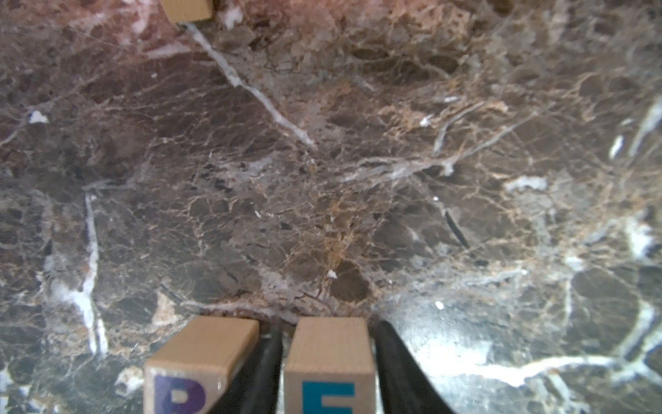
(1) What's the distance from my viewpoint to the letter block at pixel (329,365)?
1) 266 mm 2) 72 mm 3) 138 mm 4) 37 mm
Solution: 2
